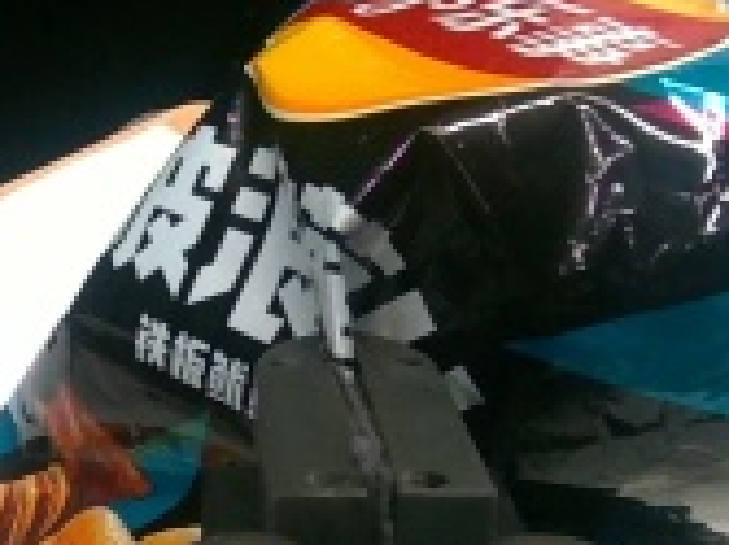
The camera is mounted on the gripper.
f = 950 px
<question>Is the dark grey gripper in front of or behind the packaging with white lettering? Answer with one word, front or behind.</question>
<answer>Front</answer>
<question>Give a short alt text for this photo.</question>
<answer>Gripper at a shiny black snack bag</answer>
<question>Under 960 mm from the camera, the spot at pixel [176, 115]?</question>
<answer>Yep.</answer>
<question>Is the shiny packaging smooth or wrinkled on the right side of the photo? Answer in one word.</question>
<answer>Wrinkled</answer>
